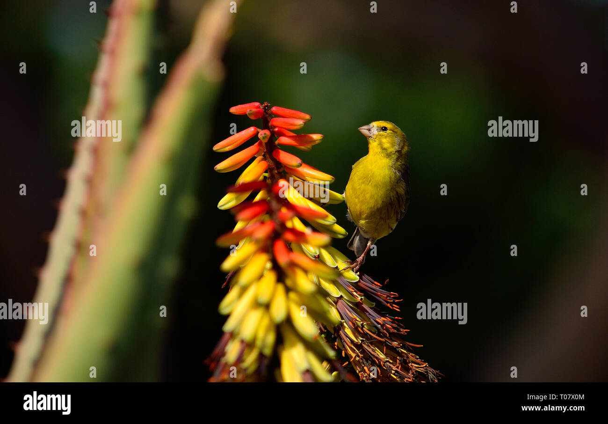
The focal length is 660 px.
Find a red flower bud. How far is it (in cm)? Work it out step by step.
Position in the image: (238, 158)
Opposite edges: (217, 171), (261, 145)
Size in the image = √((261 - 217)² + (171 - 145)²) = 51 px
Physical size ≈ 2.9 cm
Depth = focal length · physical size / size in the image = 660 · 2.9 / 51 = 37.5 cm
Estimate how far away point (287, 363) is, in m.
0.342
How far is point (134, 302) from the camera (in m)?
0.362
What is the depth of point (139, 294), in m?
0.362
